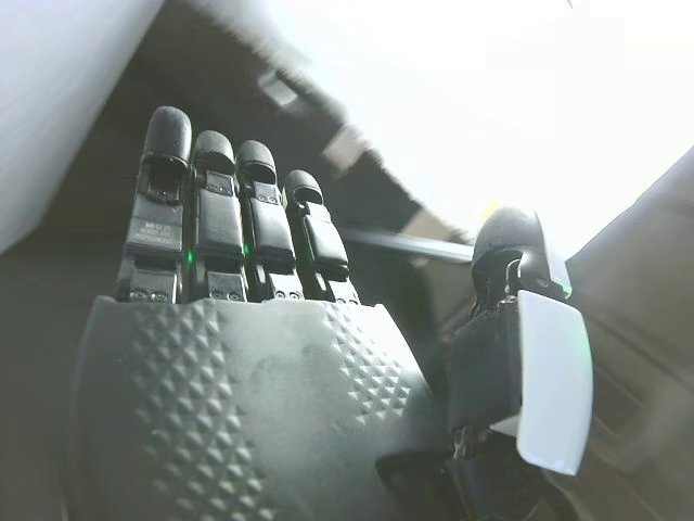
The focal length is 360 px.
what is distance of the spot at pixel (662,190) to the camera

1325 mm

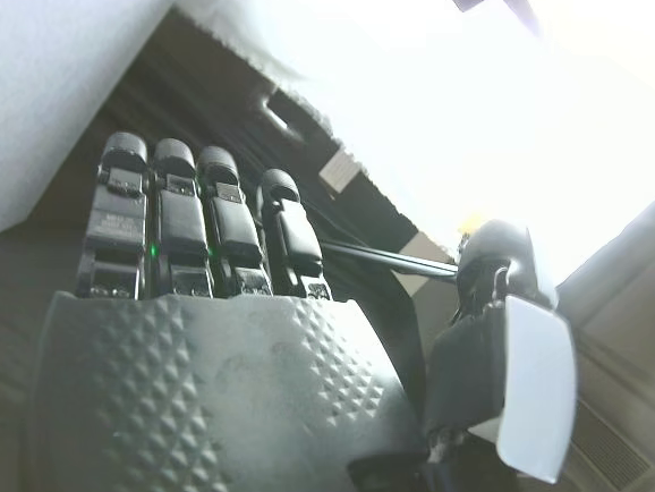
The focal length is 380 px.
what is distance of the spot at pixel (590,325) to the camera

1379 mm

